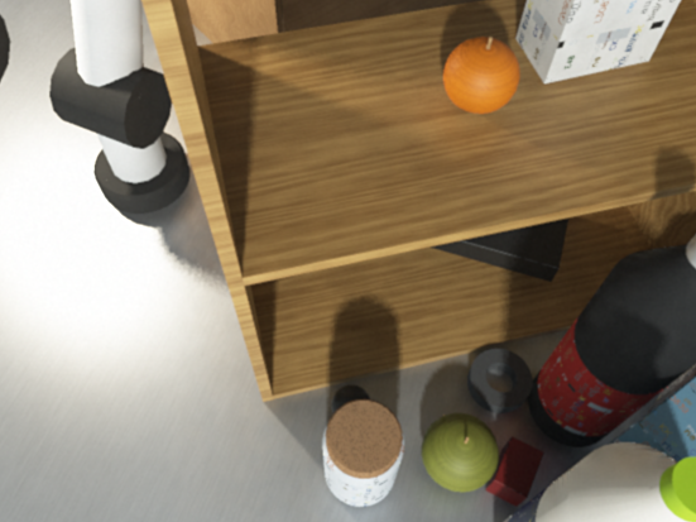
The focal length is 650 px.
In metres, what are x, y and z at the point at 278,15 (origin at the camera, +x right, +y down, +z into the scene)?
(-0.080, -0.281, 0.743)

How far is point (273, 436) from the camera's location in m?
0.65

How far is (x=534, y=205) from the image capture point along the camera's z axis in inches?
19.27

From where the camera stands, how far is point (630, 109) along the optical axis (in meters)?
0.54

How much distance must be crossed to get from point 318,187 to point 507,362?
30.6 cm

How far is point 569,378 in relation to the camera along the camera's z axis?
562 mm

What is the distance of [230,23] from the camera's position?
33.68 inches

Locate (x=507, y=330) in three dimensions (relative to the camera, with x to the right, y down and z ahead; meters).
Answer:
(0.172, 0.075, 0.703)

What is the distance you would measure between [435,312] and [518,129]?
0.25 metres

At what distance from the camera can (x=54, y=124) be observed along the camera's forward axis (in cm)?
86.2

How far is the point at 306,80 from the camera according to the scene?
555 mm

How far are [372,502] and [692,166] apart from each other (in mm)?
400

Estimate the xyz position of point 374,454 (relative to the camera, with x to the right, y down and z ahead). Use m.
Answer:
(0.021, 0.156, 0.526)

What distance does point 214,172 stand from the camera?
0.35 metres

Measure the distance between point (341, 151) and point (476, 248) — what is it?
0.884ft

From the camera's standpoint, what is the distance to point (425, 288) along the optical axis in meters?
0.73
